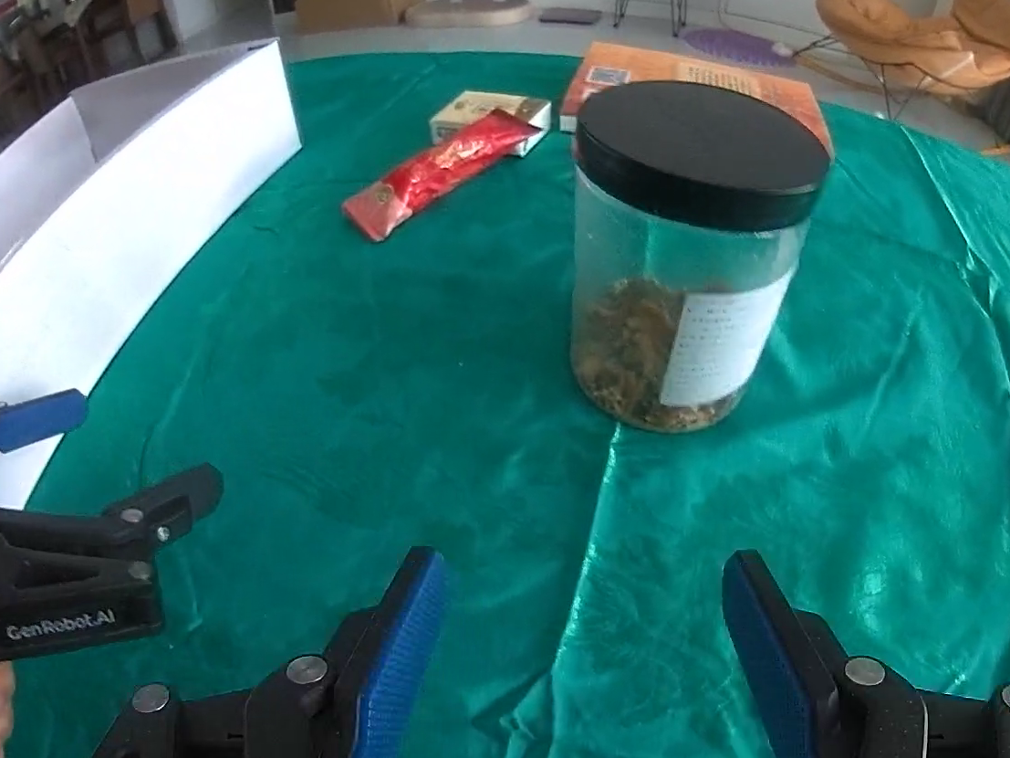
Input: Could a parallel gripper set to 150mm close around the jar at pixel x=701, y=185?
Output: Yes
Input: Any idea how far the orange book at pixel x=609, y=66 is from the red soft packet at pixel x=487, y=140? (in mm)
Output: Approx. 164mm
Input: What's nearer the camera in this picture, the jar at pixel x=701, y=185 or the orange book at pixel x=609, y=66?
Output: The jar
